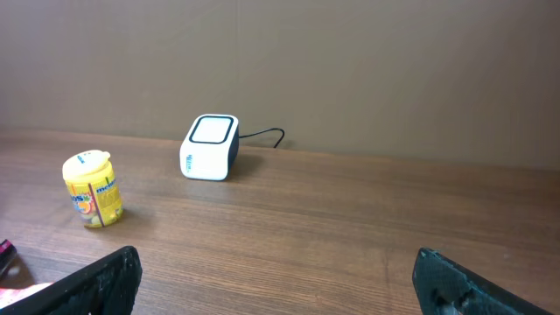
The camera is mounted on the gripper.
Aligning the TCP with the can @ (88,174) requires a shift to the left.
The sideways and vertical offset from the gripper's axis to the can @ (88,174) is 244 mm to the left and 101 mm down.
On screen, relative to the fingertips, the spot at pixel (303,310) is lower.
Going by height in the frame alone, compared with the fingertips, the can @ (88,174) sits higher.
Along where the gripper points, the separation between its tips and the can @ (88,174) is 247 mm.
